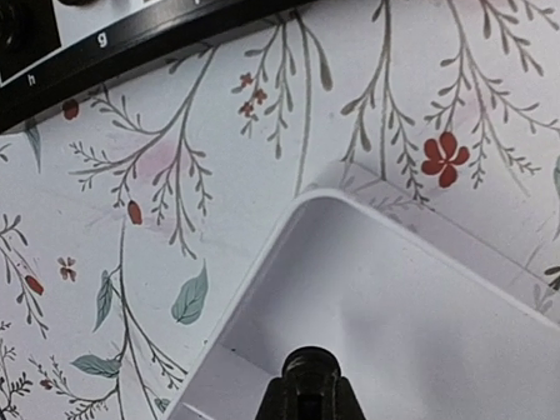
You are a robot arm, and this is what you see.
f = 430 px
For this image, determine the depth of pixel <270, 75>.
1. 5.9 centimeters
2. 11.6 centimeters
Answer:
2
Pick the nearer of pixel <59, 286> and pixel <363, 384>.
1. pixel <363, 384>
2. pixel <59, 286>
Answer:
1
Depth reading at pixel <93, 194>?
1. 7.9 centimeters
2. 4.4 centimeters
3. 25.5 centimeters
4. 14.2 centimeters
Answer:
4
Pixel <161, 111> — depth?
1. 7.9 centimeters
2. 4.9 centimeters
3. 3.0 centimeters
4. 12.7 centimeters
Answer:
4
